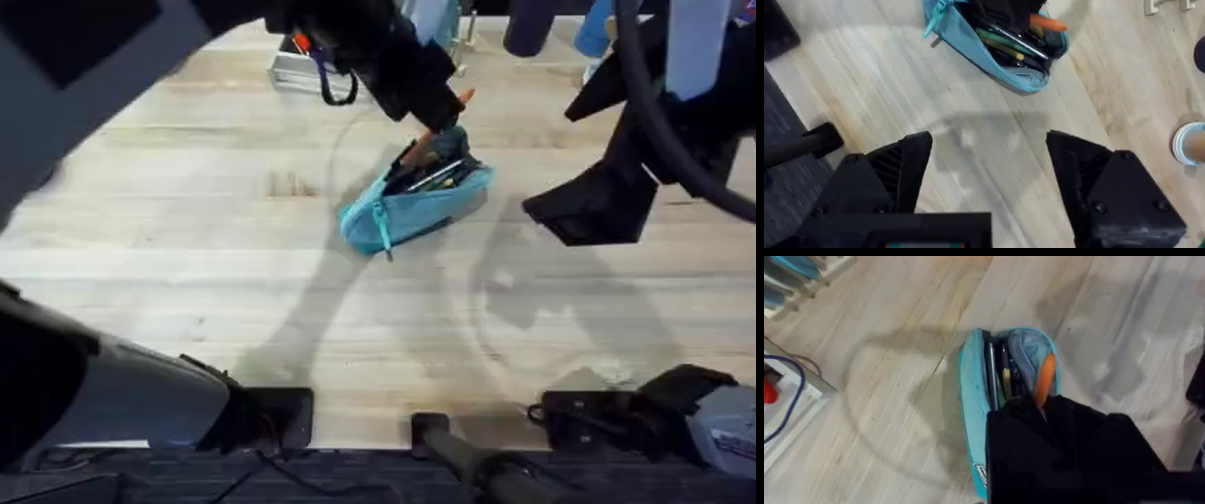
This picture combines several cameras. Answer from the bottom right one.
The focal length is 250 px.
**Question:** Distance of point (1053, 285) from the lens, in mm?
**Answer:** approximately 376 mm

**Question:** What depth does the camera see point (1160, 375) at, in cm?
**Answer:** approximately 40.7 cm

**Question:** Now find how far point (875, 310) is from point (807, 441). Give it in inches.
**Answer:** approximately 7.4 in

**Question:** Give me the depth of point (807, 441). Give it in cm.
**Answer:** approximately 31.8 cm

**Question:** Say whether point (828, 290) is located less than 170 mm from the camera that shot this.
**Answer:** no

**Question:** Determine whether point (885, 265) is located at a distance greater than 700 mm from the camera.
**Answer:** no

